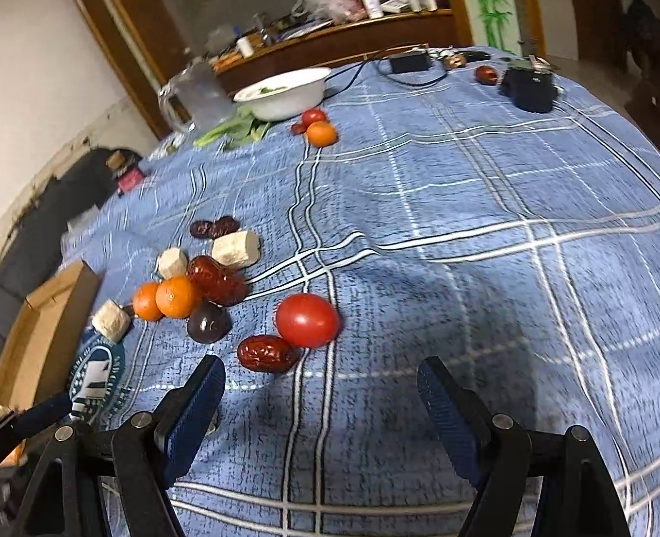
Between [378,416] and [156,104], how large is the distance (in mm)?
1728

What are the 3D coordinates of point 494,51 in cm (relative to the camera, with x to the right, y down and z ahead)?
(34.1, -44.8, 42.1)

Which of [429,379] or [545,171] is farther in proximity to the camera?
[545,171]

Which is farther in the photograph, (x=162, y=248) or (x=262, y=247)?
(x=162, y=248)

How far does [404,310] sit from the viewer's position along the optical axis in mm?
152

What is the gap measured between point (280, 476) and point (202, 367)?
0.225 feet

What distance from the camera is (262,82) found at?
16.99 inches

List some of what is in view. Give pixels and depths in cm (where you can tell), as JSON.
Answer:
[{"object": "orange", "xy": [321, 133], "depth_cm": 29.9}, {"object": "dark plum", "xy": [208, 323], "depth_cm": 17.5}, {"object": "clear jug", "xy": [196, 94]}, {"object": "tabletop", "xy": [494, 245], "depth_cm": 15.4}, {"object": "red tomato", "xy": [307, 320], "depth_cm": 14.6}, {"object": "bigger date", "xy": [217, 280], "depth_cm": 17.8}]

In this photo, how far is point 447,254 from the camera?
160 mm

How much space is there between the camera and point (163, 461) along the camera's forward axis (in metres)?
0.058

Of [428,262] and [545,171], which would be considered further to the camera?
[545,171]

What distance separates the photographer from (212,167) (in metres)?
0.361

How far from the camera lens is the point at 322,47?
75.9 centimetres

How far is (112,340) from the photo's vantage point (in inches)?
8.17

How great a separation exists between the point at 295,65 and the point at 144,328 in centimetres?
95.5

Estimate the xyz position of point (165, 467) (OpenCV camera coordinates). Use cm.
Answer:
(-4.3, 5.2, 5.7)

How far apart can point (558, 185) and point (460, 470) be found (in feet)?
0.711

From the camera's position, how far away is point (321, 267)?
0.614ft
